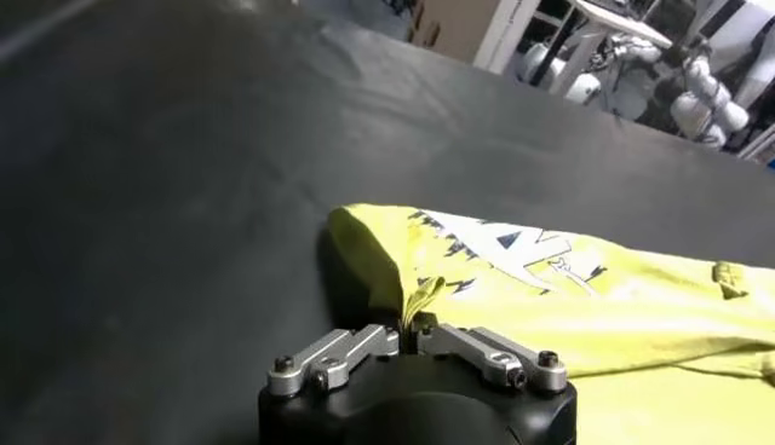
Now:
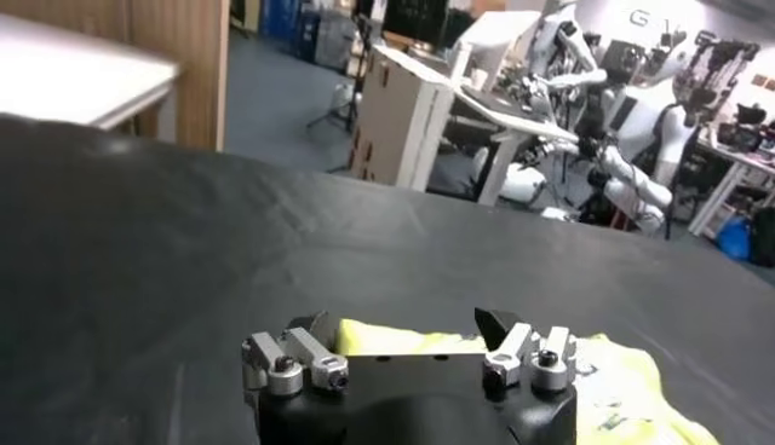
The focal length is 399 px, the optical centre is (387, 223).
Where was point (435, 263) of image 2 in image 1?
[579, 168]
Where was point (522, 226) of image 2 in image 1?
[644, 139]
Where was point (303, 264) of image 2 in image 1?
[465, 155]
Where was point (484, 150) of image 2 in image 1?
[540, 46]
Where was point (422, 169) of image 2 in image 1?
[498, 62]
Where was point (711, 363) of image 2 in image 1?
out of view
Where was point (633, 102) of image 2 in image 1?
[739, 4]
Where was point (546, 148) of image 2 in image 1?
[617, 50]
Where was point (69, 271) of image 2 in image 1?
[265, 139]
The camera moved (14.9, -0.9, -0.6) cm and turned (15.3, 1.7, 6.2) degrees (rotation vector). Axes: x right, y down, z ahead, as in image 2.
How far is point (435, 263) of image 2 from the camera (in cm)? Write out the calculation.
Same point in image 1: (579, 168)
Lens distortion: small
Without the rotation = (579, 168) rotated by (-15.3, -1.7, -6.2) degrees = (562, 256)
Parallax in x = 562 - 435 = 127 px
Pixels from centre = 562 - 387 = 175 px
Depth = (focal length * move right - pixels from centre * move ahead) / parallax = (399 * 14.9 - 175 * (-0.6)) / 127 = (5945.1 - (-105)) / 127 = 6050.1 / 127 = 47.6 cm
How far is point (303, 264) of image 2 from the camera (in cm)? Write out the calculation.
Same point in image 1: (465, 155)
Lens distortion: small
Without the rotation = (465, 155) rotated by (-15.3, -1.7, -6.2) degrees = (450, 255)
Parallax in x = 450 - 303 = 147 px
Pixels from centre = 450 - 387 = 63 px
Depth = (focal length * move right - pixels from centre * move ahead) / parallax = (399 * 14.9 - 63 * (-0.6)) / 147 = (5945.1 - (-37.8)) / 147 = 5982.9 / 147 = 40.7 cm
